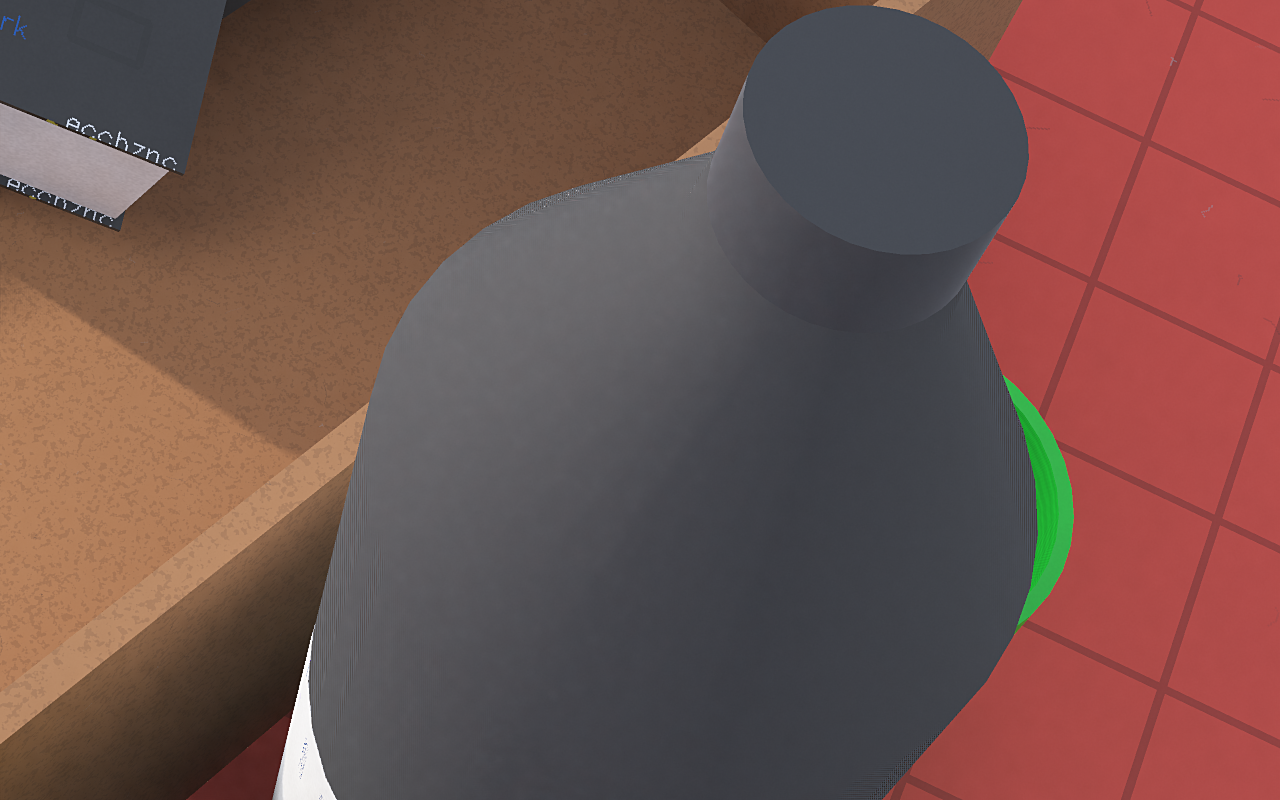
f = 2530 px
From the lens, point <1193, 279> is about sixty-four centimetres away.
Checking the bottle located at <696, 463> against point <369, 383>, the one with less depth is the bottle located at <696, 463>.
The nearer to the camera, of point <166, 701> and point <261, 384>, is point <166, 701>.
